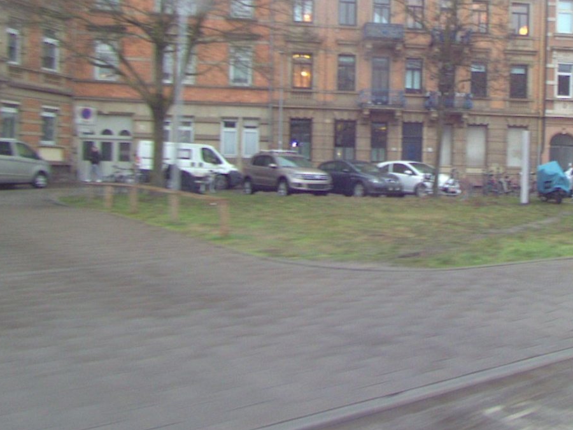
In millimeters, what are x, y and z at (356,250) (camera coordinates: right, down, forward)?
(1149, 547, 10111)

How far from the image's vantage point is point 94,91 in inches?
1366

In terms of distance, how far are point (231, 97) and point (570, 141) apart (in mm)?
20733

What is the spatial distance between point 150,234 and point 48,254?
2399 mm

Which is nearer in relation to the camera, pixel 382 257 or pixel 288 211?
pixel 382 257

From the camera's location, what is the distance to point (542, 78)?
1392 inches

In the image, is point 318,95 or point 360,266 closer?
point 360,266

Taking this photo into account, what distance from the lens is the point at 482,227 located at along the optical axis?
13.5 metres

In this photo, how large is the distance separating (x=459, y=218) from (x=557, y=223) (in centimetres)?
236

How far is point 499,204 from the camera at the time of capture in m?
19.4

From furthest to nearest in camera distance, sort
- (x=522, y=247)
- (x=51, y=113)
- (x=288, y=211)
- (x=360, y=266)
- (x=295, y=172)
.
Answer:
(x=51, y=113), (x=295, y=172), (x=288, y=211), (x=522, y=247), (x=360, y=266)

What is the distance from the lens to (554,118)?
35.6m

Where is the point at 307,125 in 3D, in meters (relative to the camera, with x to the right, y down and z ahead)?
(1.40, -5.33, 38.75)

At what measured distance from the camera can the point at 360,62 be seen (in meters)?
35.0

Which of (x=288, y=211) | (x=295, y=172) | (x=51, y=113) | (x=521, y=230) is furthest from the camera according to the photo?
(x=51, y=113)

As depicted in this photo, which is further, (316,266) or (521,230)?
(521,230)

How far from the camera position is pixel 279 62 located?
3485cm

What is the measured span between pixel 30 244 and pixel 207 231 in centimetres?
287

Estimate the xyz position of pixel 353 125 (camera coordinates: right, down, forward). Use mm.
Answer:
(4384, -5513, 40279)

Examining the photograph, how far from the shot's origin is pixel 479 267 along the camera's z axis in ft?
27.7

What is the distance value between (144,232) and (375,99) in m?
24.9

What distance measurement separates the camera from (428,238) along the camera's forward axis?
37.9 feet

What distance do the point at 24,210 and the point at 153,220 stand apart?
435cm
